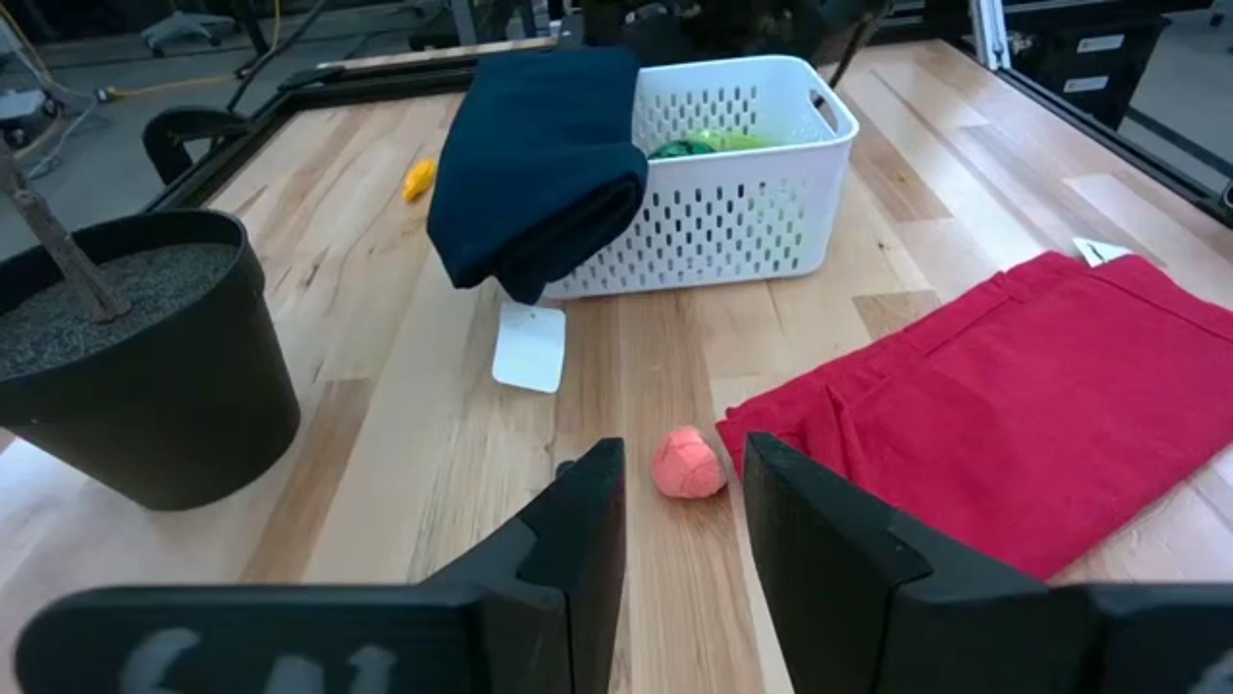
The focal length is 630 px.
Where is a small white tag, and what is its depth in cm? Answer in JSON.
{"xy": [528, 363], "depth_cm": 32.2}
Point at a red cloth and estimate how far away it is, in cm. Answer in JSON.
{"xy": [1025, 415], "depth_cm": 26.6}
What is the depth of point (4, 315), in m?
0.263
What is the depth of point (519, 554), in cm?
6.5
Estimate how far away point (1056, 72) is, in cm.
70.9
